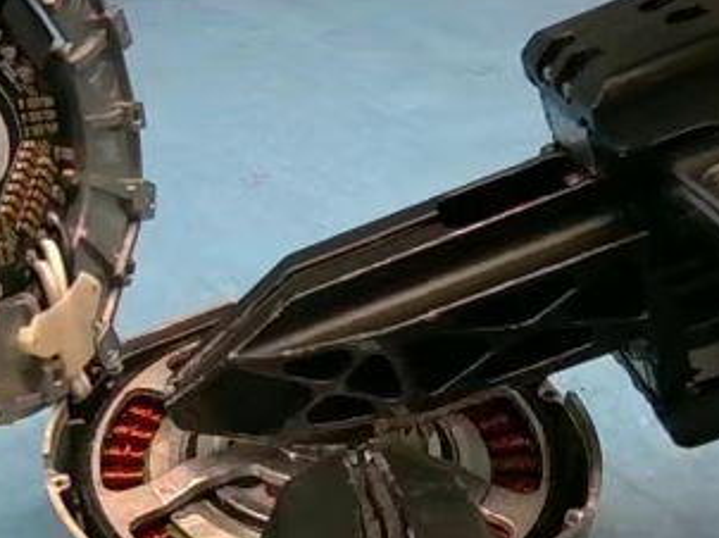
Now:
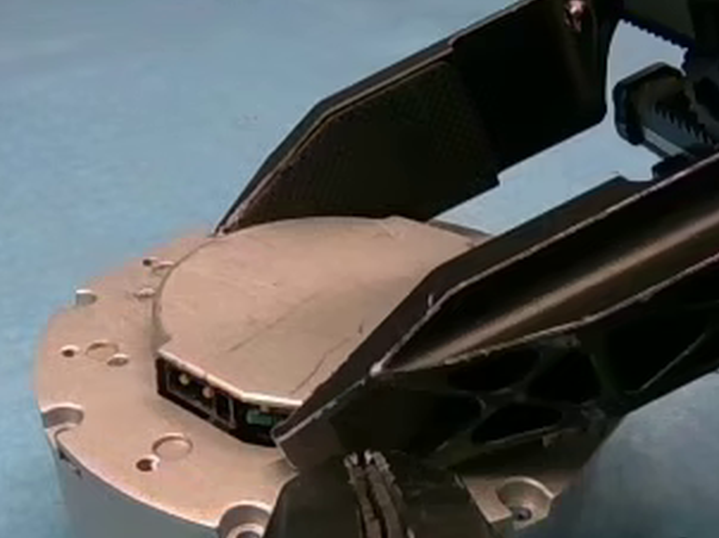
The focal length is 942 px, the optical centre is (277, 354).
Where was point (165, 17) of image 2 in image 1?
[180, 63]
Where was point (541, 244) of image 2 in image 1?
moved
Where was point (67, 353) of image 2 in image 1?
moved
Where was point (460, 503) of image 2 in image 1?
on the gripper
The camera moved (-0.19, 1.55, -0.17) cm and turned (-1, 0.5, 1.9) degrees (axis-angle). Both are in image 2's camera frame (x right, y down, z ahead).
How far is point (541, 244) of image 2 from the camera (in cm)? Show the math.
Match in image 1: it moved, so can't triangulate
Estimated depth: about 10.2 cm
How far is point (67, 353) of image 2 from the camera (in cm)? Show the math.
Match in image 1: it moved, so can't triangulate
Estimated depth: about 14.3 cm
